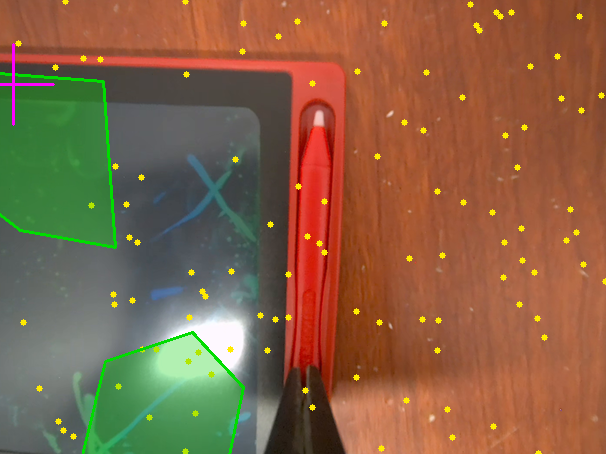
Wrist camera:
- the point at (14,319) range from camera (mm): 100
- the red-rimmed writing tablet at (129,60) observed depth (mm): 82
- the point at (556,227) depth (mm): 87
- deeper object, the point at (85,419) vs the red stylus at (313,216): point at (85,419)
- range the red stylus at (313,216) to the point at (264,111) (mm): 31
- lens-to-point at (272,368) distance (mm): 100
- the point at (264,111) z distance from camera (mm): 84
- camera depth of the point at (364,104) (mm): 83
